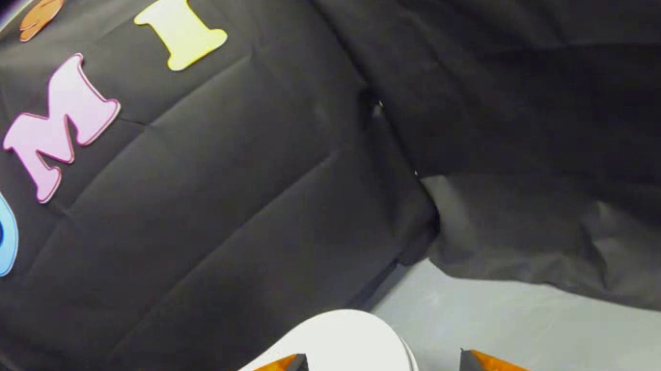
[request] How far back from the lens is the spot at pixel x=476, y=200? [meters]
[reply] Approximately 0.835m.
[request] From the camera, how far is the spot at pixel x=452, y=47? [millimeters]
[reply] Approximately 573mm.
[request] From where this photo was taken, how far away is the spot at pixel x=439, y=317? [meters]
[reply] Approximately 0.761m.
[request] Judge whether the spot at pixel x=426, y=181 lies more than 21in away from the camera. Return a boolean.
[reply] True
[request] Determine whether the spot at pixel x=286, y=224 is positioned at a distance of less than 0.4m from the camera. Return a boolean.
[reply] False
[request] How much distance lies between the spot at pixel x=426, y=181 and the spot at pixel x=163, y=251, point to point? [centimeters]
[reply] Approximately 79.3cm.
